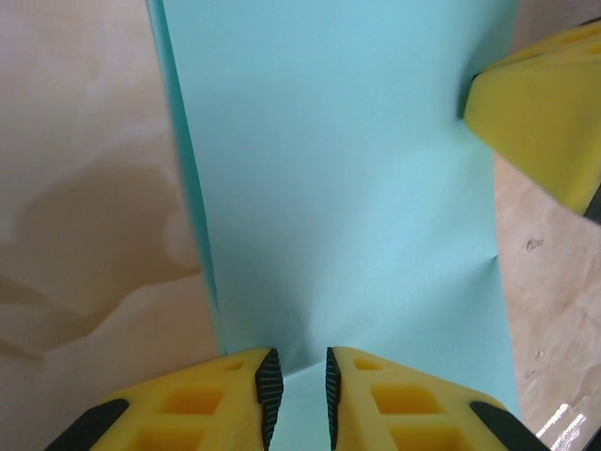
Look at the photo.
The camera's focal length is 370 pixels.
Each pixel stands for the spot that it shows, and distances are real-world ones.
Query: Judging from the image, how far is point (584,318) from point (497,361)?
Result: about 0.091 m
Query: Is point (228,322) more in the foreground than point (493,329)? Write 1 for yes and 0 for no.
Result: 1
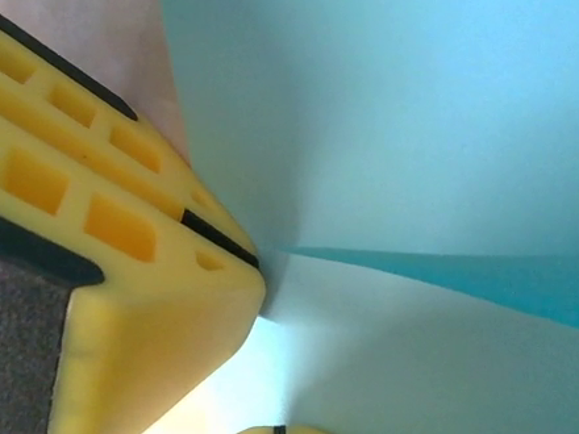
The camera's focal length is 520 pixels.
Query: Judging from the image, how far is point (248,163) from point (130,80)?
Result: about 0.035 m
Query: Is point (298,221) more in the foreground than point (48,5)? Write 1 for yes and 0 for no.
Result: 1
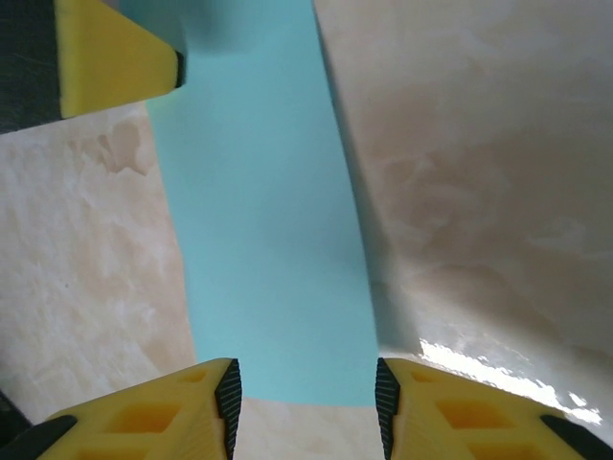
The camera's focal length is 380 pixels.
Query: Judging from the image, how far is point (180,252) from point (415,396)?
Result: about 0.143 m
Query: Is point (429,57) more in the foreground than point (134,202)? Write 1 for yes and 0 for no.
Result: 1
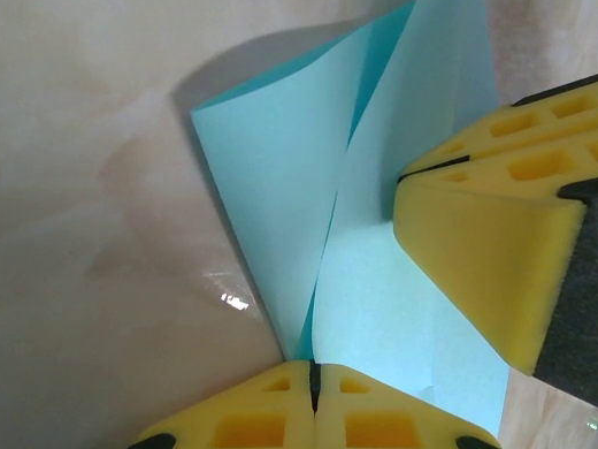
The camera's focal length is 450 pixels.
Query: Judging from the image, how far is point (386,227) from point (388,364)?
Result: about 0.037 m
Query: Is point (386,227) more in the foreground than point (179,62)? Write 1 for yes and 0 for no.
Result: 0
